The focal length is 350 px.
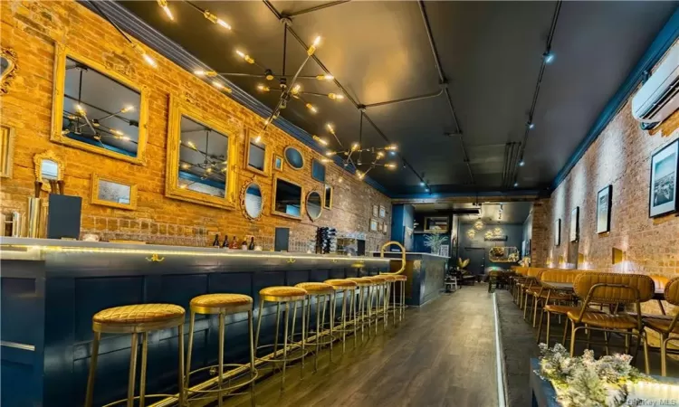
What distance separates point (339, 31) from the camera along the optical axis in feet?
12.6

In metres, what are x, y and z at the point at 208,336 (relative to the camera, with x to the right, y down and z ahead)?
(-1.03, 1.05, 2.74)

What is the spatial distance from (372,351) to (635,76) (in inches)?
189

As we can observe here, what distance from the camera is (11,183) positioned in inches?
105

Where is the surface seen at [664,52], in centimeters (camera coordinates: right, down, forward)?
(349, -161, 372)

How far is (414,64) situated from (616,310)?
359 cm

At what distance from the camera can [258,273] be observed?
3371mm

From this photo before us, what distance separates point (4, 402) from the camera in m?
1.79

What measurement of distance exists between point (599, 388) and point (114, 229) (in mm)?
3870

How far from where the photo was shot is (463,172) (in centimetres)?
1003

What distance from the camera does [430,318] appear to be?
620 centimetres

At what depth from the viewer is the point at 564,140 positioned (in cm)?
721

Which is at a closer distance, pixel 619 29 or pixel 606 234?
pixel 619 29

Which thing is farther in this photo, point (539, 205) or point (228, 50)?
point (539, 205)

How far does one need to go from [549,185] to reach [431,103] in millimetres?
8126

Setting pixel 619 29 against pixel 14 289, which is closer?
pixel 14 289

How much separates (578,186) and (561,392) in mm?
7871

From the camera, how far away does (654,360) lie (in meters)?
3.33

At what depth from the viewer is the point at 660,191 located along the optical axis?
384 centimetres

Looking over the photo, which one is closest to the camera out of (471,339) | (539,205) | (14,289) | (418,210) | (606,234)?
(14,289)

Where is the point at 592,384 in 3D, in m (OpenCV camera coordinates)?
(1.05, 0.75, 1.44)

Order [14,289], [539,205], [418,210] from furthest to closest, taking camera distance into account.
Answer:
[418,210]
[539,205]
[14,289]

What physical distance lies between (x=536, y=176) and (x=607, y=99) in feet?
17.9
